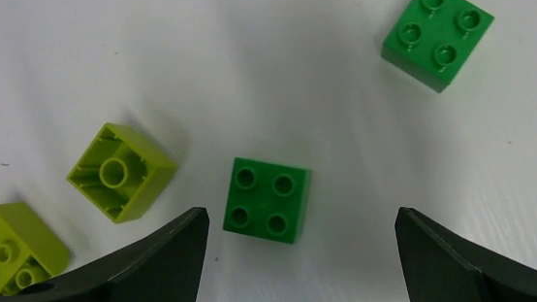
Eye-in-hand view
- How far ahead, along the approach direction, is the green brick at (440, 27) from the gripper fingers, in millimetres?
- That'd be 56 millimetres.
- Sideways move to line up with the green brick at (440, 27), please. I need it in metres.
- Just about 0.055 metres to the right.
